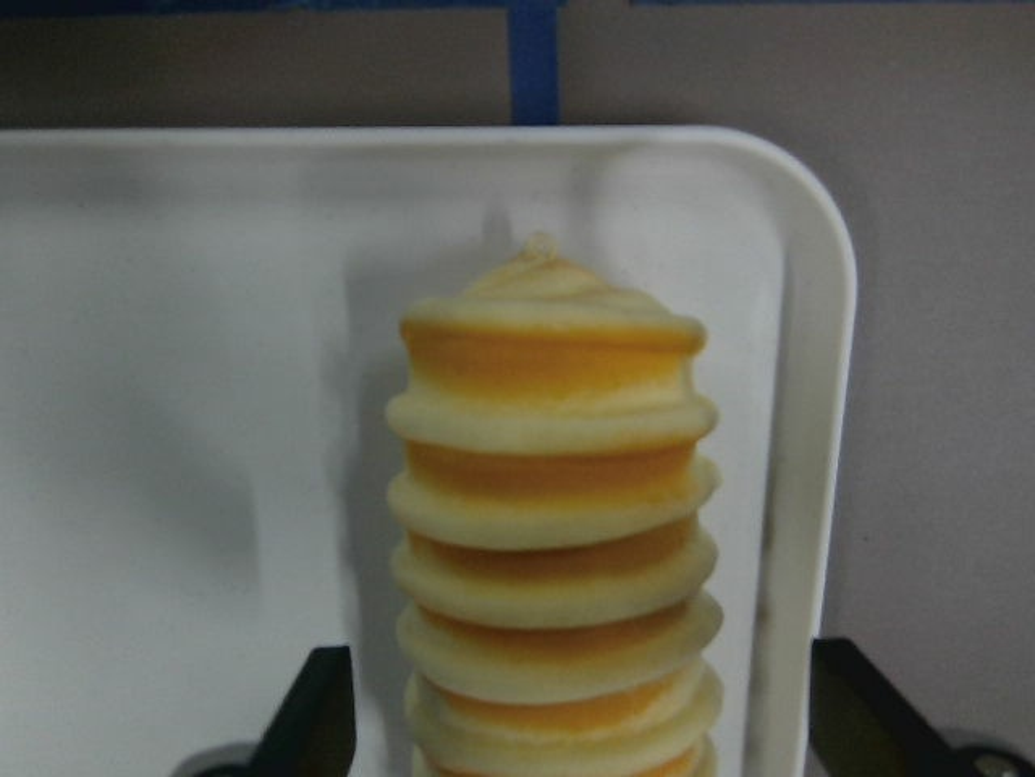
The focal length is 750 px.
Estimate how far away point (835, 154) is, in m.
0.16
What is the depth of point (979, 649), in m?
0.19
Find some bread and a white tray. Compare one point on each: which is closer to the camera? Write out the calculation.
Bread: at (550, 518), depth ≈ 12.8 cm
White tray: at (160, 405), depth ≈ 16.4 cm
Compare the depths: 12.8 < 16.4
Closer to the camera: bread
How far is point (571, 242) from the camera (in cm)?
15.8
